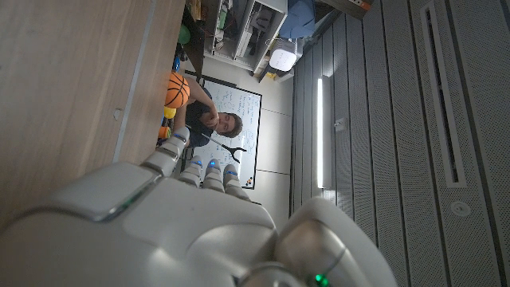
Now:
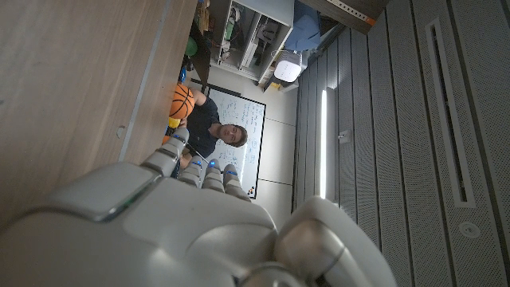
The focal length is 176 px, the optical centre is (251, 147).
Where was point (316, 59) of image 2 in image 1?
[311, 47]
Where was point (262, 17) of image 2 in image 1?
[256, 3]
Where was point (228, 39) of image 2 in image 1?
[221, 28]
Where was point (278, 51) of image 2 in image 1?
[273, 39]
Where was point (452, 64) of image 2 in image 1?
[446, 47]
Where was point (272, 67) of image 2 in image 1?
[267, 56]
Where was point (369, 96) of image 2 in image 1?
[364, 83]
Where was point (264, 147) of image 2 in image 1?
[261, 137]
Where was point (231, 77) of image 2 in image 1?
[226, 68]
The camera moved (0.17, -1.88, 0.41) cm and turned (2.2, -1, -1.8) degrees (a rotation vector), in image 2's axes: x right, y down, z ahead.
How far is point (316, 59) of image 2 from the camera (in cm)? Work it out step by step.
Same point in image 1: (311, 47)
Lens distortion: small, but non-square pixels can throw off triangulation
Estimated depth ≈ 279.2 cm
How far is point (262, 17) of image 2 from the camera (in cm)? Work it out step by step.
Same point in image 1: (256, 3)
Lens distortion: small, but non-square pixels can throw off triangulation
Estimated depth ≈ 196.0 cm
